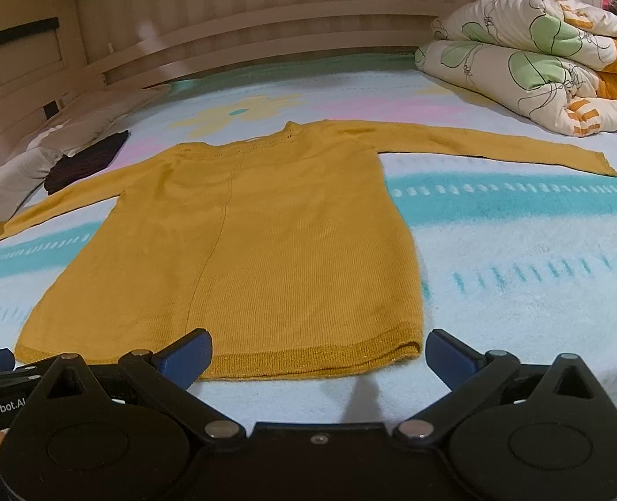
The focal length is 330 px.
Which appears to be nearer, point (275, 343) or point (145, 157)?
point (275, 343)

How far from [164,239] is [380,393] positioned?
27.1cm

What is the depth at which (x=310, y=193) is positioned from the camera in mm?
359

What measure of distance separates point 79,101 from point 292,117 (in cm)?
104.6

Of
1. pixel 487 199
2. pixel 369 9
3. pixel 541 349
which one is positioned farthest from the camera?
pixel 369 9

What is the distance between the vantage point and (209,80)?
111.8cm

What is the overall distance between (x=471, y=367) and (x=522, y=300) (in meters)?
0.156

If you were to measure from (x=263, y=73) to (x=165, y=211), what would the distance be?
2.868 feet

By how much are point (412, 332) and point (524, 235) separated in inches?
6.40

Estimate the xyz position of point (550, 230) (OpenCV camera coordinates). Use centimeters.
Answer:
(23.2, -2.1, 25.7)

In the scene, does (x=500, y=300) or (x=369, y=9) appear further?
(x=369, y=9)

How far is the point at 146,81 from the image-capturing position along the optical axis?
1144 millimetres

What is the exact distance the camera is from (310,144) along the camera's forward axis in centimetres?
45.4

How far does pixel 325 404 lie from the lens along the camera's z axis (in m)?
0.175

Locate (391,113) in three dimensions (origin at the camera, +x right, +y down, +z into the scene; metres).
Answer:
(0.151, -0.253, 0.559)

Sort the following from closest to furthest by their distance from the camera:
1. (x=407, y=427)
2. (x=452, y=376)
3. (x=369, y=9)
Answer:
(x=407, y=427) → (x=452, y=376) → (x=369, y=9)

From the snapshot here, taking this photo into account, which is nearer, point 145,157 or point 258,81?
point 145,157

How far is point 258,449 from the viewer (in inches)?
2.02

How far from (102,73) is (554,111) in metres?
1.601

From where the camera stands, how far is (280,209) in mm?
342

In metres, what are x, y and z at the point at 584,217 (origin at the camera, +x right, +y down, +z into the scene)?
(0.297, -0.038, 0.263)

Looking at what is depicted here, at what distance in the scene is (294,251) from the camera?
28.3cm

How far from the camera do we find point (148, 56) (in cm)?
110.1
